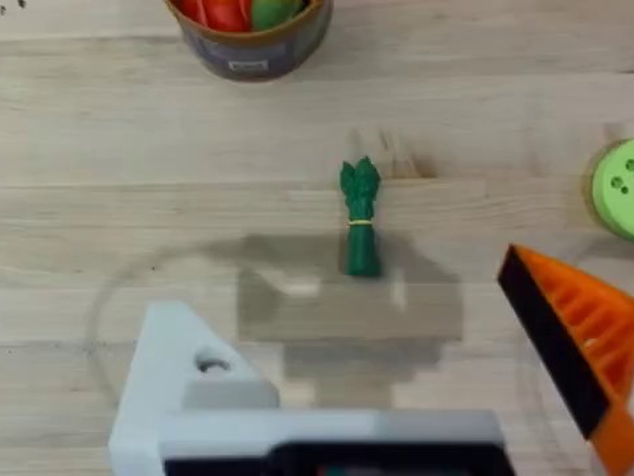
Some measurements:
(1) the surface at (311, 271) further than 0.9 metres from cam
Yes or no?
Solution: no
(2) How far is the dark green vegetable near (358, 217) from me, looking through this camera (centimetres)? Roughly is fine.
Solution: 40 centimetres
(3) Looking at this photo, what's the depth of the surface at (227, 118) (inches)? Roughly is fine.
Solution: 17 inches
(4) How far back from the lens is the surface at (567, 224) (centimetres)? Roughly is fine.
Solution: 43 centimetres
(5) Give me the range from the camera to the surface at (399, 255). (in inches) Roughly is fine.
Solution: 17 inches
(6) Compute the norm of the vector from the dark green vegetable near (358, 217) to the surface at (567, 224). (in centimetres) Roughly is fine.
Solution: 18 centimetres
